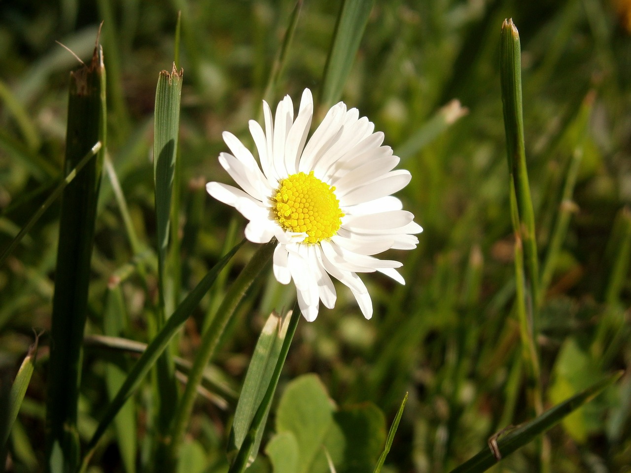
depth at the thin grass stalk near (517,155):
0.08 m
